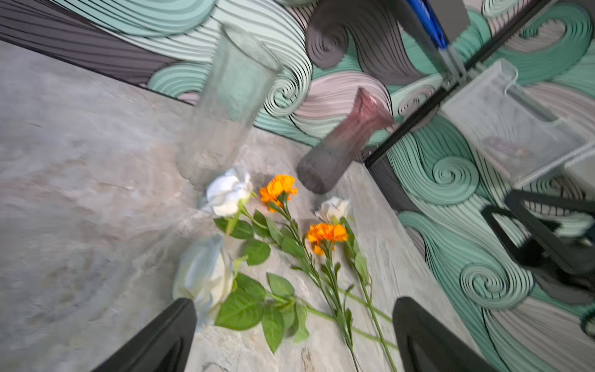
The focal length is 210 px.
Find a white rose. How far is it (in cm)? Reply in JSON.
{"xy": [335, 207], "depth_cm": 42.0}
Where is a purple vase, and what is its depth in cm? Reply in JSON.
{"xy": [323, 166], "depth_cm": 46.8}
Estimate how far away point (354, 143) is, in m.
0.43
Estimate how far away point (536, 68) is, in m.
0.53
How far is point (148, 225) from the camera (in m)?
0.25
